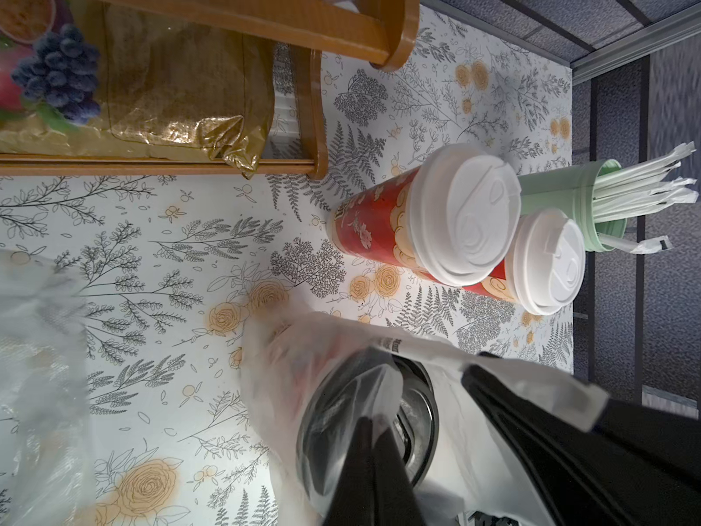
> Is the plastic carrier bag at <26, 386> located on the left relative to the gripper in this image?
Yes
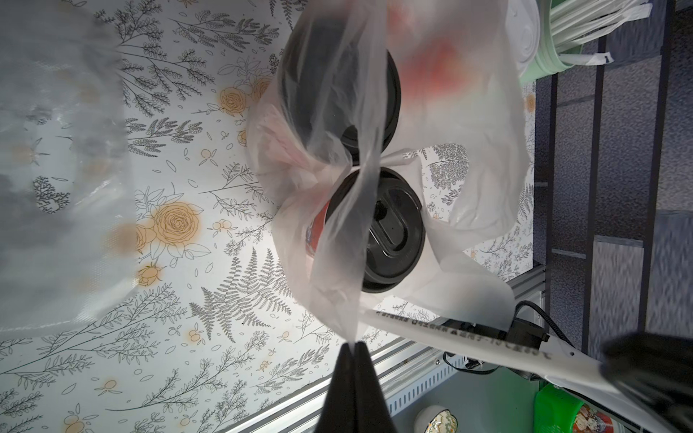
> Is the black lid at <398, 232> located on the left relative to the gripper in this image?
No
